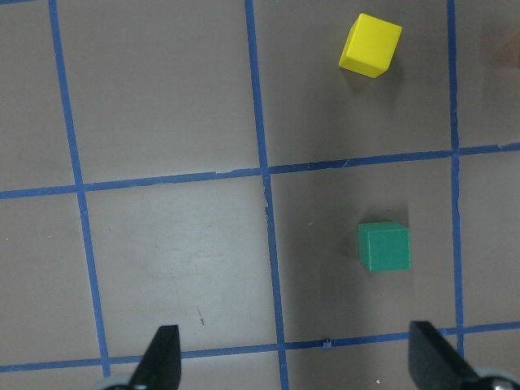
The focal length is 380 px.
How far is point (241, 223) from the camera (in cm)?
48.8
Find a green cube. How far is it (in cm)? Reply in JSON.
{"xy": [383, 241], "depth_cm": 43.9}
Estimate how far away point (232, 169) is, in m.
0.480
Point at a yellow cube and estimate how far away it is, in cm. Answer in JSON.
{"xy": [367, 54], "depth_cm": 41.4}
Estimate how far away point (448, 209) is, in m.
0.484
